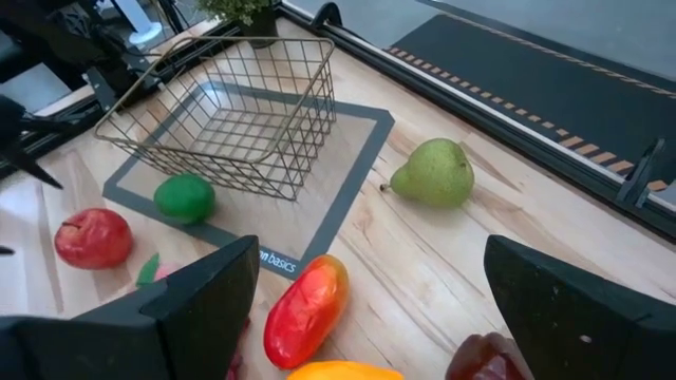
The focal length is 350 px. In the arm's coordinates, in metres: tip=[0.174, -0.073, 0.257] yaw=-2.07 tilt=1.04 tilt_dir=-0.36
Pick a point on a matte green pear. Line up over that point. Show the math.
Matte green pear: pixel (433, 174)
Going straight down, the gripper lands: below the picture
Gap right in the picture ~ 0.044 m
Gap up in the picture ~ 0.195 m
Picture right, in the arm's axes = (cos(yaw), sin(yaw)) = (cos(-2.07), sin(-2.07)) = (-0.479, -0.878)
Picture up, in the arm's axes = (-sin(yaw), cos(yaw)) = (0.878, -0.479)
Move = gap right * picture right + gap up * picture up = 0.044 * (-0.479, -0.878) + 0.195 * (0.878, -0.479) = (0.150, -0.132) m
Target = tip + move = (0.174, -0.073) + (0.150, -0.132) = (0.324, -0.205) m
Length of the move = sqrt(0.150**2 + (-0.132)**2) = 0.200 m
Lined up to begin with (within 0.02 m)? 0.200 >= 0.02, so no
